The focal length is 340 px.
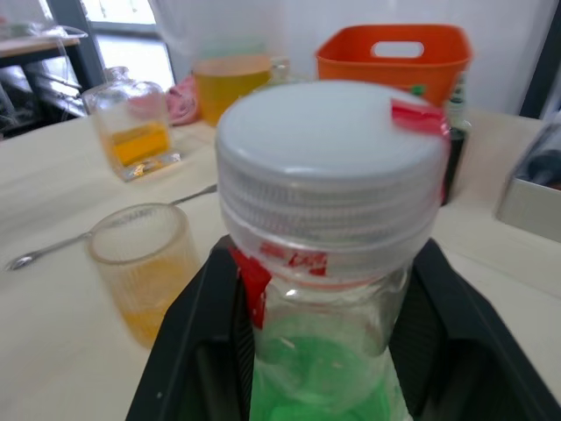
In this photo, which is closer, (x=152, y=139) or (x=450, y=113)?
(x=450, y=113)

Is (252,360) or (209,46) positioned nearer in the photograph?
(252,360)

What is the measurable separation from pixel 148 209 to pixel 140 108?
9.79 inches

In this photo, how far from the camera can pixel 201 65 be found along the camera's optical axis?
1.892 ft

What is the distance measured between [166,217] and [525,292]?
301mm

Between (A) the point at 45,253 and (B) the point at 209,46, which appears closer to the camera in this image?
(A) the point at 45,253

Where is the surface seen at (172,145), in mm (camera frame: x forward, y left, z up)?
(513, 162, 92)

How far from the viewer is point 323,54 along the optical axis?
44.0 cm

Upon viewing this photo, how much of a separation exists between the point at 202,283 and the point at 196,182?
1.388 ft

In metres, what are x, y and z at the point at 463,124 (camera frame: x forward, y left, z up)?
(0.347, -0.184, 0.084)

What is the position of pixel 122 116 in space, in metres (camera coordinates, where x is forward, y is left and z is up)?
(0.448, 0.208, 0.118)

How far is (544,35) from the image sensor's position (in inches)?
24.43

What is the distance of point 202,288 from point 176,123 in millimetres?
623

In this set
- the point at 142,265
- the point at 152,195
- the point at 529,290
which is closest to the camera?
the point at 142,265

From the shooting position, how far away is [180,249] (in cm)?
23.5

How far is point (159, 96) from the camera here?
471 mm

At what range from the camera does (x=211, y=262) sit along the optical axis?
0.223 ft

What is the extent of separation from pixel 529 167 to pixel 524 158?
15mm

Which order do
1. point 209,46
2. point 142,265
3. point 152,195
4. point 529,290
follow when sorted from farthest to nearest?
point 209,46 > point 152,195 > point 529,290 > point 142,265

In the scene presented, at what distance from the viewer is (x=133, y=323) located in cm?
25.3

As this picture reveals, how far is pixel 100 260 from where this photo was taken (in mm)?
220

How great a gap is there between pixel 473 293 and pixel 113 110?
0.473m

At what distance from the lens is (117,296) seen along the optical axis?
0.237 m
